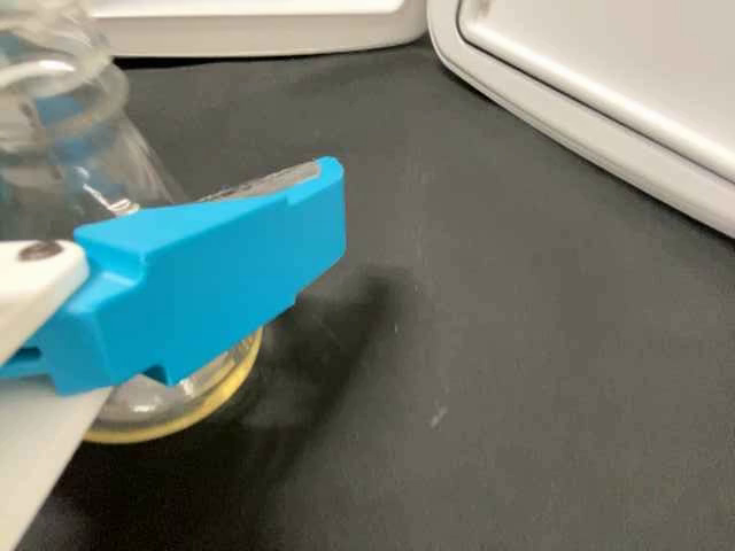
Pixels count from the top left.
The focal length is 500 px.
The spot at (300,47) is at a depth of 34.1 cm.
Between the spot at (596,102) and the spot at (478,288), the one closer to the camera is the spot at (478,288).
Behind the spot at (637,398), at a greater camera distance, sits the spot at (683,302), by 3.2 cm.
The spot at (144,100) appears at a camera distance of 30.4 cm.
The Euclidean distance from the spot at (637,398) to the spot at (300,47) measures 29.0 cm.
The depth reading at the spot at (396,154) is 28.4 cm.
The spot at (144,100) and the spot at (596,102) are 25.7 cm apart.
